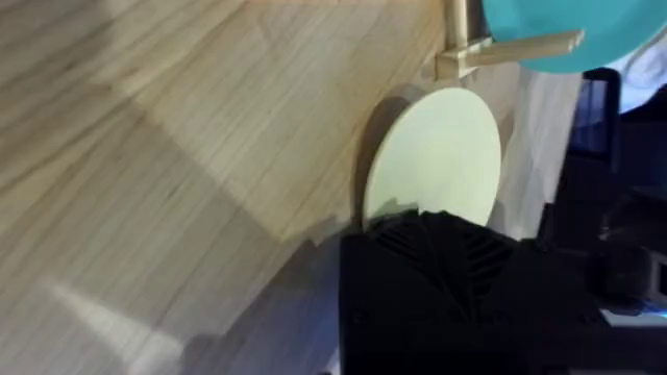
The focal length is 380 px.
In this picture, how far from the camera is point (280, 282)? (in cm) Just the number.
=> 14.7
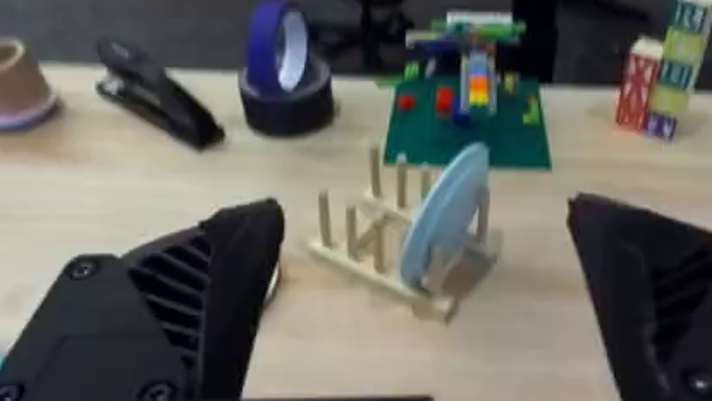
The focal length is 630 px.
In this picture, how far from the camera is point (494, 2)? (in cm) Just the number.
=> 270.7
